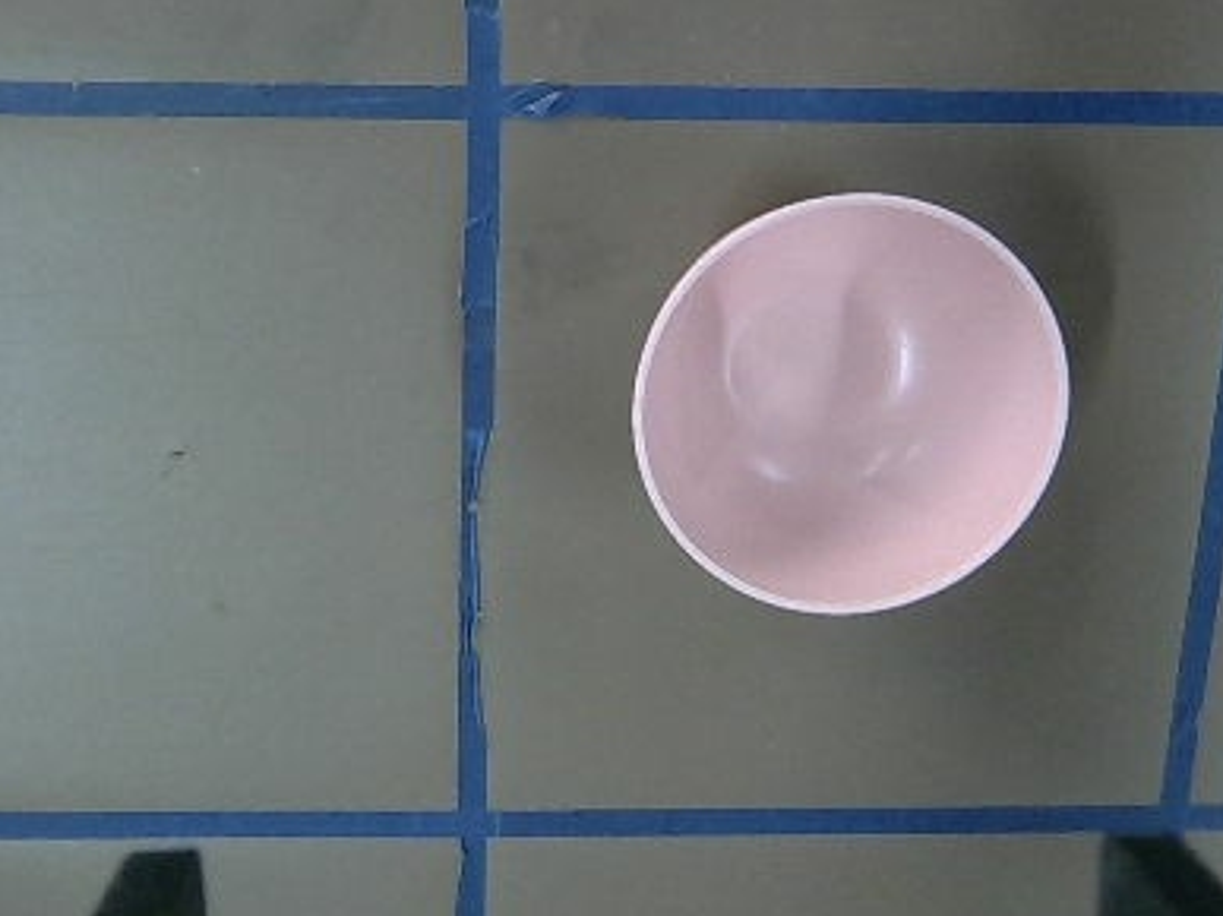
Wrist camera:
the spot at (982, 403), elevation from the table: 3.0 cm
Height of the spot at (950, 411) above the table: 2.2 cm
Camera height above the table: 43.9 cm
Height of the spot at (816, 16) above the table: 0.0 cm
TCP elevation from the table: 30.0 cm
